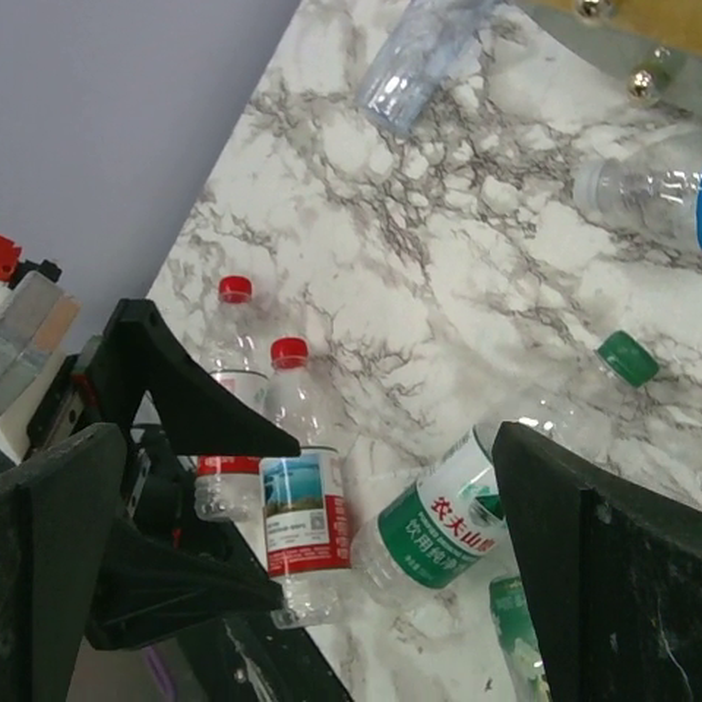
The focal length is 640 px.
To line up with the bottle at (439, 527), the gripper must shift right.
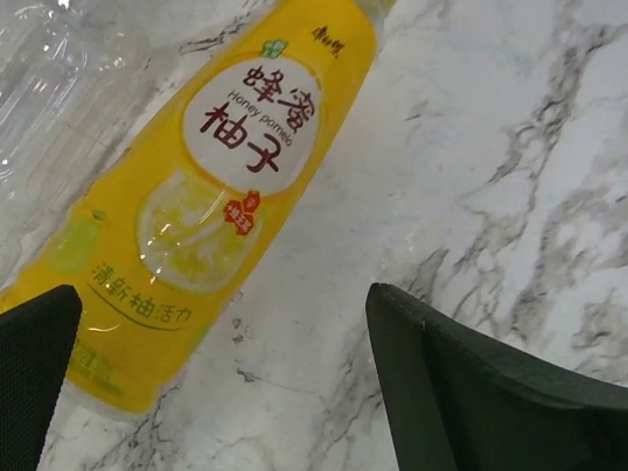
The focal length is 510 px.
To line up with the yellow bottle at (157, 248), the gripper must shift left.
